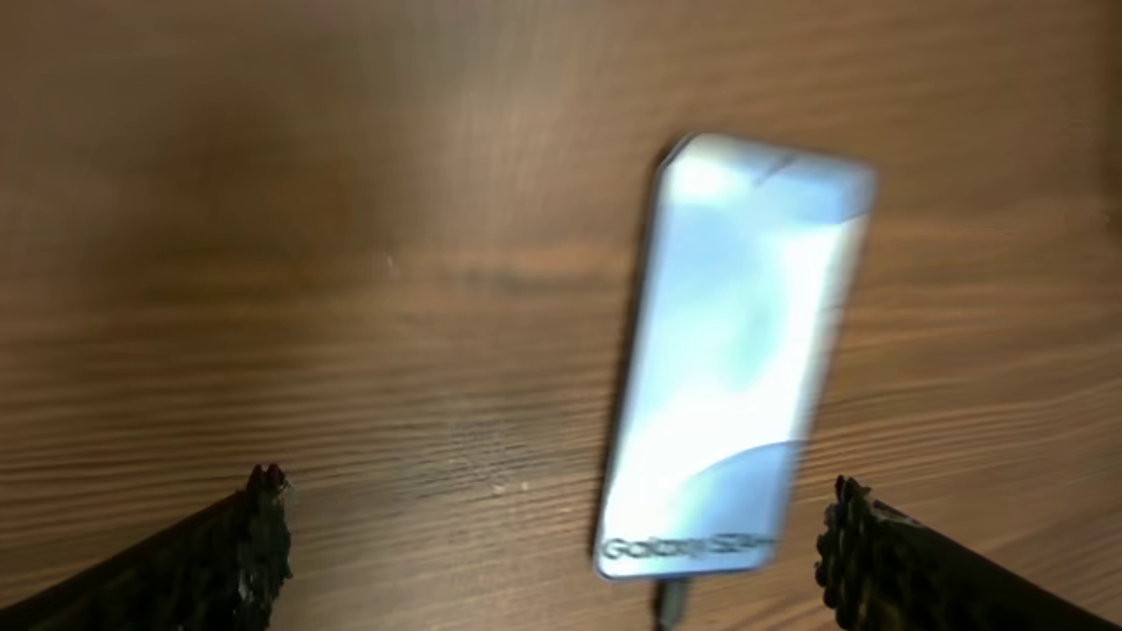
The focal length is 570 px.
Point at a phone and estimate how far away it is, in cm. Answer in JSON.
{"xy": [761, 204], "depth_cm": 19.1}
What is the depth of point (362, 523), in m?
0.19
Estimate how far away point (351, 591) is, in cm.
19.2
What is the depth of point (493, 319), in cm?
18.3
